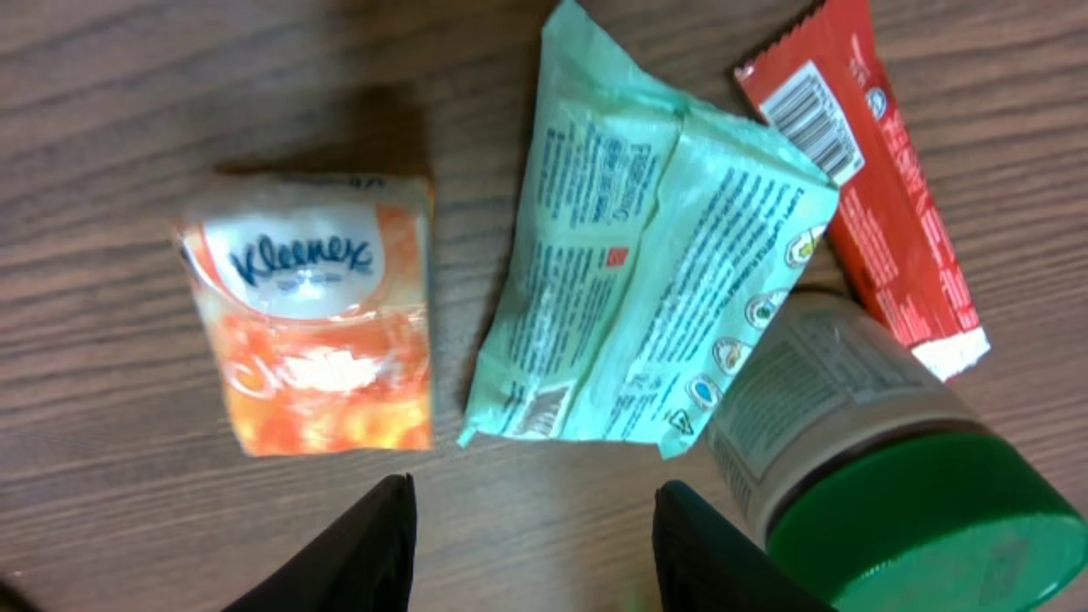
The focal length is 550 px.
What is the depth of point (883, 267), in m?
0.16
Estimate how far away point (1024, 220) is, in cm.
17.4
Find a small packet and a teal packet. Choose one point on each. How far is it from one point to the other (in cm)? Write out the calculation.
Small packet: at (303, 245), depth ~ 11.5 cm
Teal packet: at (677, 203), depth ~ 12.4 cm
Offset in the image plane ~ 8.1 cm
Depth offset = 12.4 - 11.5 = 0.9 cm
Straight-line distance = sqrt(offset in the image plane**2 + depth offset**2) = sqrt(8.1**2 + 0.9**2) = 8.1 cm
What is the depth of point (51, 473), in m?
0.17
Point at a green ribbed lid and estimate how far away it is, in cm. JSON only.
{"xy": [935, 527], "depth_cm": 11.2}
